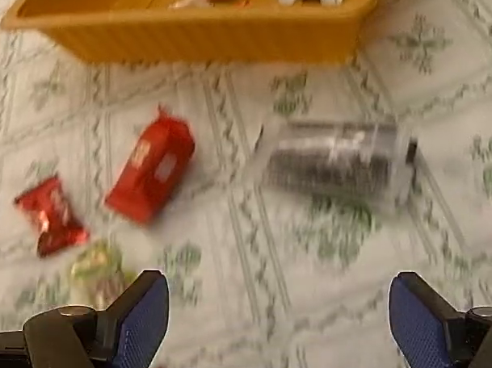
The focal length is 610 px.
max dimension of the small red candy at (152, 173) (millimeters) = 63
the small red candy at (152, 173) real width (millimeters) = 31
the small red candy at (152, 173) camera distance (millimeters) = 327
